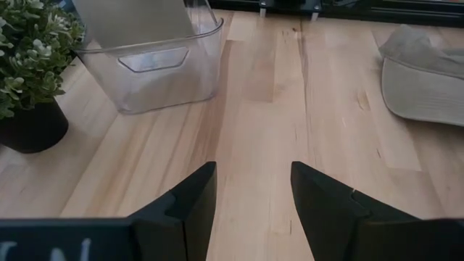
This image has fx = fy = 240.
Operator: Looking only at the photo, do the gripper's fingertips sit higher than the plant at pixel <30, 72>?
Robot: No.
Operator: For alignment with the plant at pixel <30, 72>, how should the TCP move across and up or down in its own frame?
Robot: That's 17.5 cm left and 3.7 cm up.
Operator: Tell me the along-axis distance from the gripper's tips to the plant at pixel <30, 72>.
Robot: Looks like 9.6 cm.
